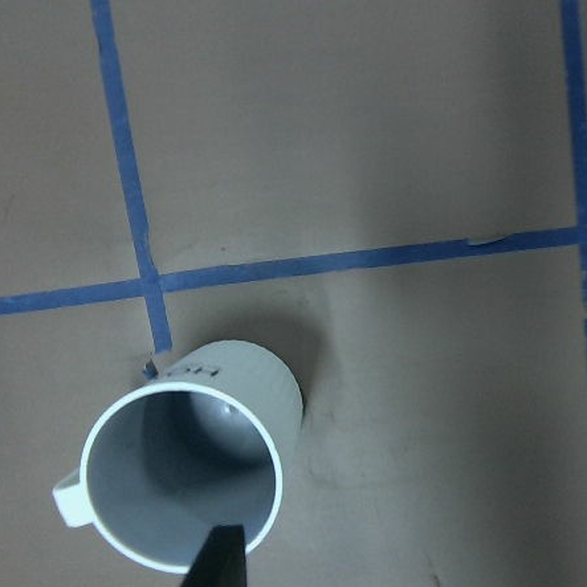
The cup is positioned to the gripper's left.
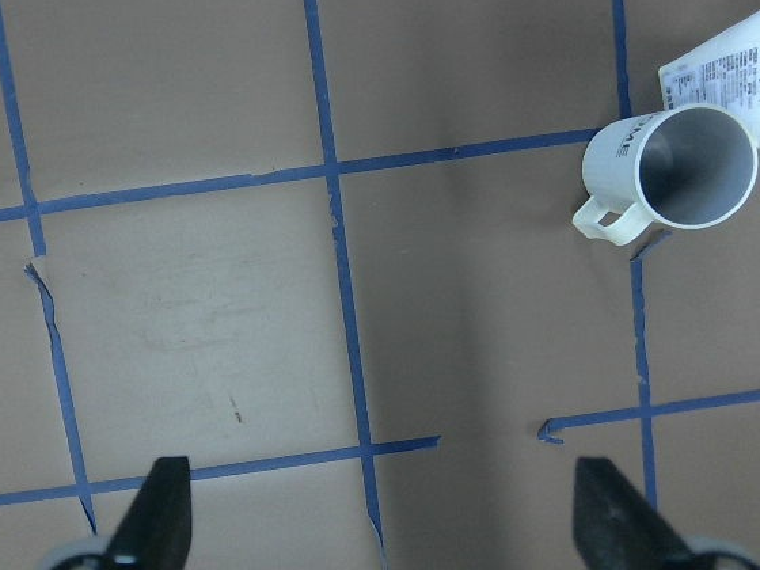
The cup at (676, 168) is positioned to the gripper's right.
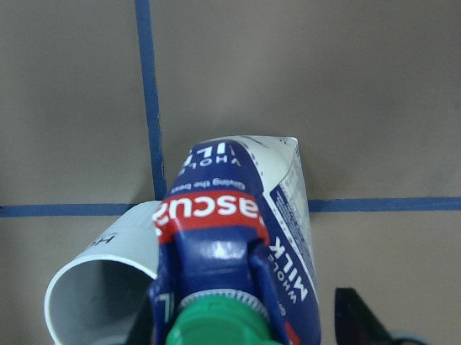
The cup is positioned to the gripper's left.
